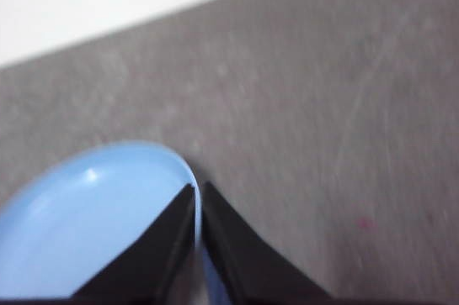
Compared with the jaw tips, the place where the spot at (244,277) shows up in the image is lower.
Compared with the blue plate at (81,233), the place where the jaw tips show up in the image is higher.
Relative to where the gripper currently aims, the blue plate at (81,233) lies 9.4 cm left and 13.8 cm down.
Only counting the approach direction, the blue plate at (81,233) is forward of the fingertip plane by 14.8 cm.
